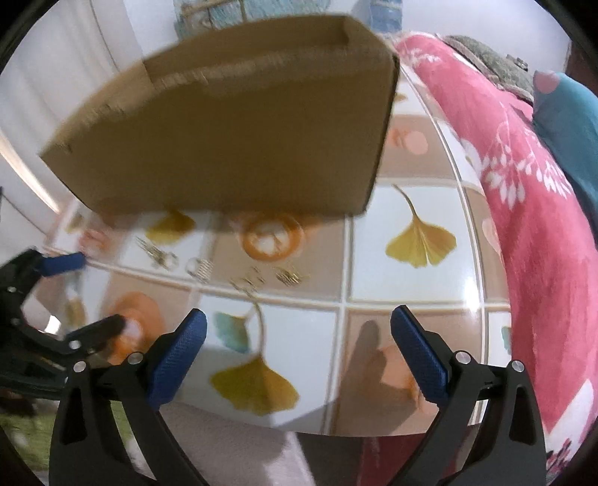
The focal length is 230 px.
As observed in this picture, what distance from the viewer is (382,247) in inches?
5.99

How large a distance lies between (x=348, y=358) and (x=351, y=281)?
0.05m

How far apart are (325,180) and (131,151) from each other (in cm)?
13.6

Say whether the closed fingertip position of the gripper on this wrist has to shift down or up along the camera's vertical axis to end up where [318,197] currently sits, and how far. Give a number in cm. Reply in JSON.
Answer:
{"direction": "up", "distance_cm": 7.1}

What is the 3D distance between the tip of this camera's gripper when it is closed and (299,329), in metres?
0.01

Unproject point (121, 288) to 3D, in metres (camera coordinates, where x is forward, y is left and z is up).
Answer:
(0.162, 0.158, -0.036)

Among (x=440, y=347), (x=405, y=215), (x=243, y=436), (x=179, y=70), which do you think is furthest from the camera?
(x=179, y=70)

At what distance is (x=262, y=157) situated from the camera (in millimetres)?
126

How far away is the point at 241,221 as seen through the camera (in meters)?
0.18

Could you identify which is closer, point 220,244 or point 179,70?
point 220,244

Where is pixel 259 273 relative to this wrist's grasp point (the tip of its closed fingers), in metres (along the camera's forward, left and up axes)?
(0.026, 0.026, 0.019)

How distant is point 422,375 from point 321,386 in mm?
65

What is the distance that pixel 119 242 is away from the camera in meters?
0.19

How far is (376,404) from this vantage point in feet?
0.35

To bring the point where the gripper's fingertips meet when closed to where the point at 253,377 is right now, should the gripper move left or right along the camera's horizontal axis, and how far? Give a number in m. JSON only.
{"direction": "left", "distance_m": 0.027}

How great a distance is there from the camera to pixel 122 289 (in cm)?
16.1

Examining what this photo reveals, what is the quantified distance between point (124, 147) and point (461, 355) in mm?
217

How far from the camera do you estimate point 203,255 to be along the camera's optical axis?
0.549ft

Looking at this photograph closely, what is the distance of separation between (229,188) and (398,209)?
12.6 cm

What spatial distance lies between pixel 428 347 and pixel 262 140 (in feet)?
0.41

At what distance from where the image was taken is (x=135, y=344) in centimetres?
13.6

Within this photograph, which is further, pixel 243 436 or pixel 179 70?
pixel 179 70

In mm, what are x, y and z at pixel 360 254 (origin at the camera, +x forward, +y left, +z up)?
(153, -44, -5)

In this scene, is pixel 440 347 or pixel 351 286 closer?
pixel 440 347

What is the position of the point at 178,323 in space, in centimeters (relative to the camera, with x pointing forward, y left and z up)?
(14.3, 8.5, -5.5)

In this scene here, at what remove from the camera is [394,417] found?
101 mm

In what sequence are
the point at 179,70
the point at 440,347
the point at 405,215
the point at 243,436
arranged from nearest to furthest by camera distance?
the point at 440,347 < the point at 243,436 < the point at 405,215 < the point at 179,70
